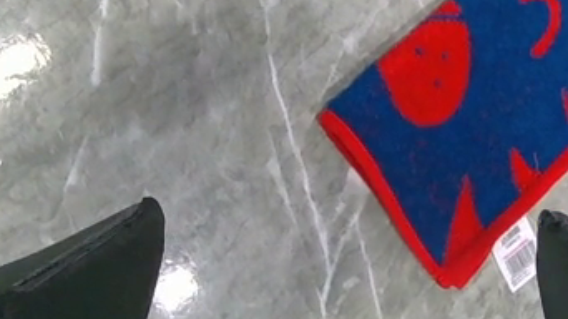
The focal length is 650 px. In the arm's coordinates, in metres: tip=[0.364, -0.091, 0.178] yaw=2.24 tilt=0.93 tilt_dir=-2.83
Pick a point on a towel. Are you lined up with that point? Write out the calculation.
Towel: pixel (462, 125)
Spot straight below the gripper: (209, 172)
Offset right in the picture ≈ 0.135 m
Offset up in the picture ≈ 0.024 m
Picture right, in the arm's axes = (cos(yaw), sin(yaw)) = (cos(2.24), sin(2.24)) = (-0.620, 0.784)
Picture up, in the arm's axes = (-sin(yaw), cos(yaw)) = (-0.784, -0.620)
Move = offset right × picture right + offset up × picture up = 0.135 × (-0.620, 0.784) + 0.024 × (-0.784, -0.620) = (-0.103, 0.091) m
New position = tip + move = (0.364, -0.091) + (-0.103, 0.091) = (0.261, 0.000) m
Distance to move = √((-0.103)² + 0.091²) = 0.137 m
Lined up (within 0.02 m)? 0.137 ≥ 0.02, so no
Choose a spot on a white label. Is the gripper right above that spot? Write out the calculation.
White label: pixel (517, 248)
Spot straight below the gripper: (209, 172)
Offset right in the picture ≈ 0.179 m
Offset up in the picture ≈ -0.048 m
Picture right, in the arm's axes = (cos(yaw), sin(yaw)) = (cos(2.24), sin(2.24)) = (-0.620, 0.784)
Picture up, in the arm's axes = (-sin(yaw), cos(yaw)) = (-0.784, -0.620)
Move = offset right × picture right + offset up × picture up = 0.179 × (-0.620, 0.784) + (-0.048) × (-0.784, -0.620) = (-0.073, 0.170) m
New position = tip + move = (0.364, -0.091) + (-0.073, 0.170) = (0.291, 0.079) m
Distance to move = √((-0.073)² + 0.170²) = 0.185 m
Lined up (within 0.02 m)? 0.185 ≥ 0.02, so no
